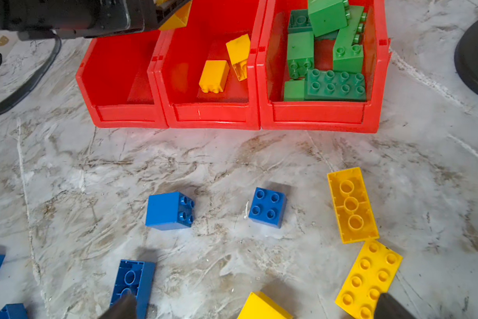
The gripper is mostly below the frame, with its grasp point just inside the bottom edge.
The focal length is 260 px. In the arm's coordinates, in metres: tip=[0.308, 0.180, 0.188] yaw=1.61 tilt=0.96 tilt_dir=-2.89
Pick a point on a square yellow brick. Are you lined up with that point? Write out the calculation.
Square yellow brick: at (216, 69)
Spot straight below the gripper: (305, 301)
Gap right in the image ~ -0.094 m
Gap up in the image ~ 0.264 m
Image right, in the arm's axes = (cos(yaw), sin(yaw)) = (cos(1.61), sin(1.61)) = (-0.039, 0.999)
Image up, in the arm's axes = (-sin(yaw), cos(yaw)) = (-0.999, -0.039)
Move = gap right * image right + gap up * image up = -0.094 * (-0.039, 0.999) + 0.264 * (-0.999, -0.039) = (-0.260, -0.104) m
New position = tip + move = (0.308, 0.180) + (-0.260, -0.104) = (0.048, 0.076) m
Length of the move = sqrt((-0.260)**2 + (-0.104)**2) = 0.280 m
Lined up (within 0.02 m)? 0.280 >= 0.02, so no
